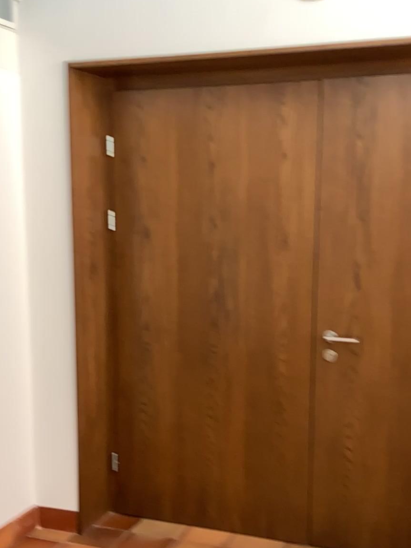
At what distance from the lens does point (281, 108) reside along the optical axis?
3.35 meters

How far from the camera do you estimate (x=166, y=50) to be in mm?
3226

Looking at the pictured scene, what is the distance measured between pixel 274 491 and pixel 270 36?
2.03 m

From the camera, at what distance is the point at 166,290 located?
3.63m

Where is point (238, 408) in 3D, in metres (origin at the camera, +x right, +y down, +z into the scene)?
(0.16, 0.64, 3.56)

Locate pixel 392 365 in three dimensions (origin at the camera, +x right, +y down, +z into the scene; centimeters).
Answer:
(81, 40, 328)

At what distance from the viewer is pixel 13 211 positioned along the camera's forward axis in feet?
11.7

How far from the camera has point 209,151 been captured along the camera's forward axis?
349cm

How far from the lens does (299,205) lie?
132 inches

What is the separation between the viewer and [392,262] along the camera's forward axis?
3.24m

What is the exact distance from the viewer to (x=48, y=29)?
3437 millimetres

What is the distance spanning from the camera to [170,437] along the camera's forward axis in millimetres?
3702

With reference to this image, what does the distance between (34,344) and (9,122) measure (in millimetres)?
1039

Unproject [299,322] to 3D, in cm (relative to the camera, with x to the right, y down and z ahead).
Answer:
(42, 22, 341)

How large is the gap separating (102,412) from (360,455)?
4.20 feet

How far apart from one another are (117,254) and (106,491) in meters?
1.21
